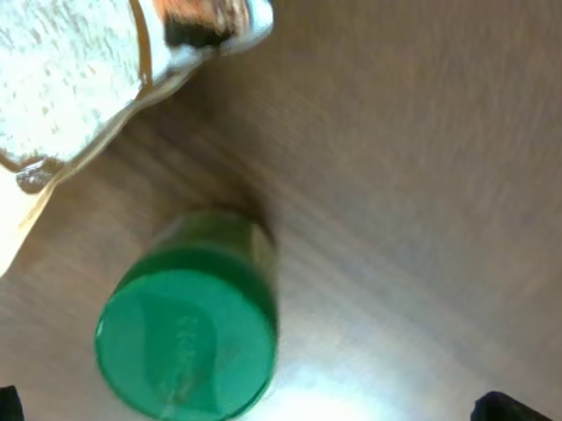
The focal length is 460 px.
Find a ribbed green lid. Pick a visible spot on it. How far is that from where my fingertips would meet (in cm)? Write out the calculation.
Where the fingertips would meet: at (236, 417), depth ≈ 9.5 cm
Ribbed green lid: at (183, 333), depth ≈ 15.7 cm
Ahead = object depth − fingertip depth = 15.7 − 9.5 = 6.2 cm
Right of the fingertips ≈ -1.8 cm
Down from the fingertips ≈ -0.6 cm
Straight-line distance = √(ahead² + right² + down²) = √(6.2² + (-1.8)² + (-0.6)²) = 6.5 cm
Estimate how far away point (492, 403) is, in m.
0.087
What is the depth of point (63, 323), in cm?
25.7
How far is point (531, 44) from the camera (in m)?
0.192
